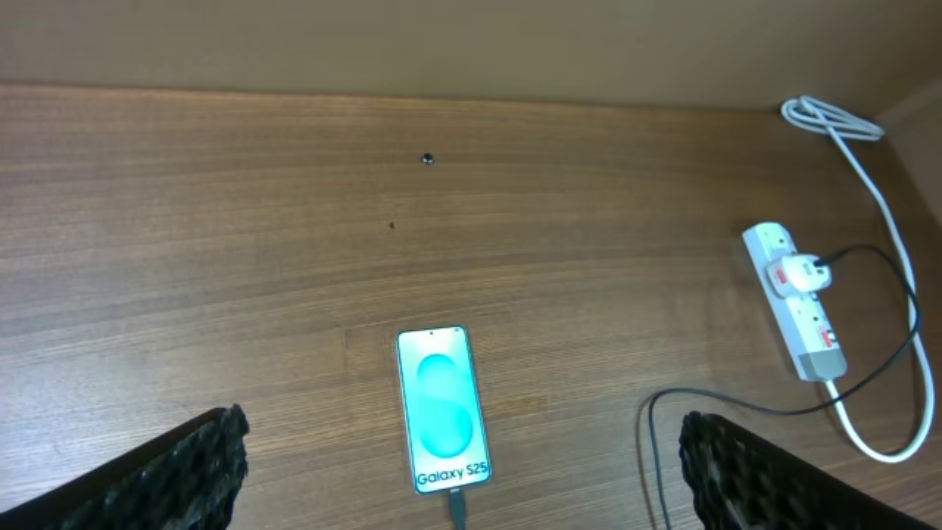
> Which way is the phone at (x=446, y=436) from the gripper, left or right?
left
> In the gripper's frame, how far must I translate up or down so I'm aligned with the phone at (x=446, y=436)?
down 10.1 inches
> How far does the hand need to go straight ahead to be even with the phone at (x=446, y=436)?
roughly 9.8 inches
